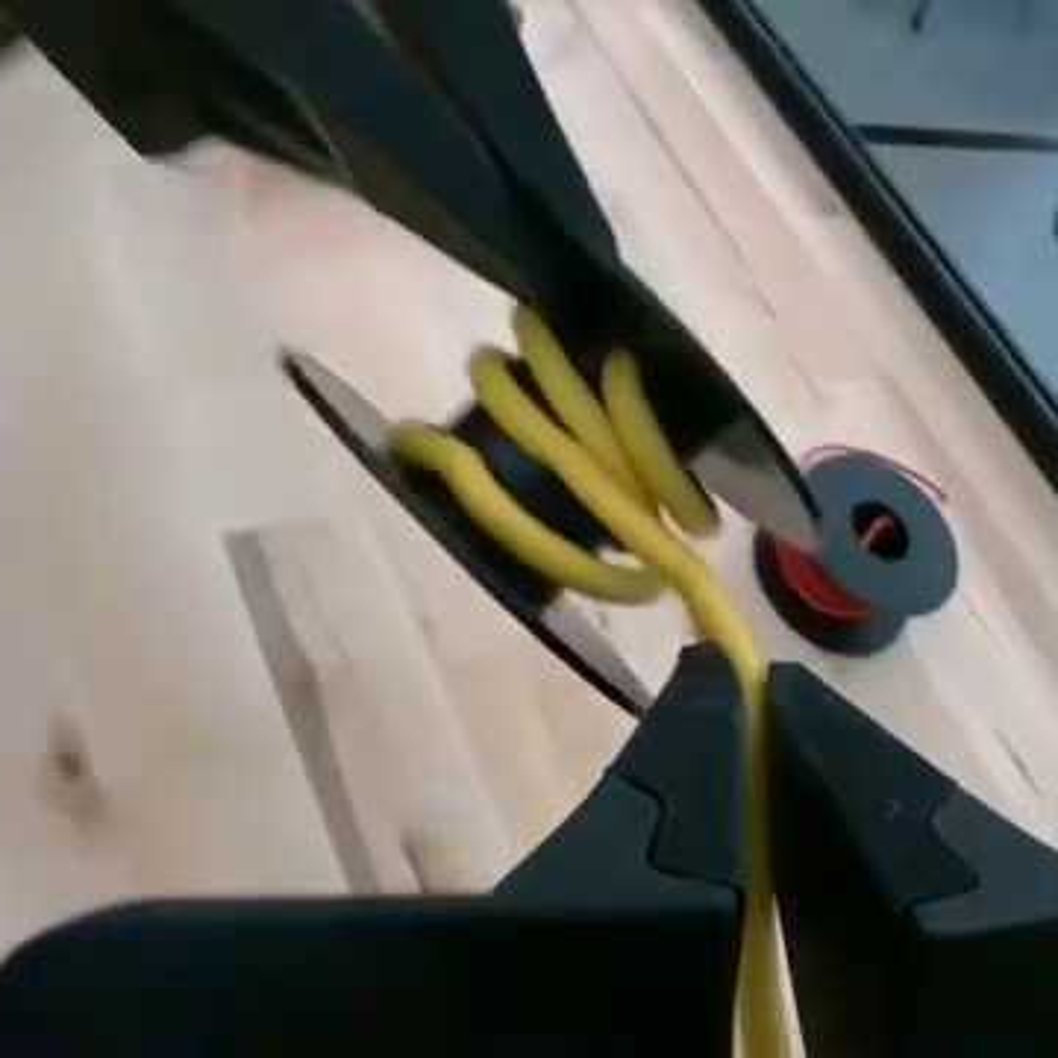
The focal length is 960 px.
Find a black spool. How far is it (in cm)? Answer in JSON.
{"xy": [883, 556], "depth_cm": 34.4}
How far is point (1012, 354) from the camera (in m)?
0.47
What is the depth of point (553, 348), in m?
0.11
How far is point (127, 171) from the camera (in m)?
0.33
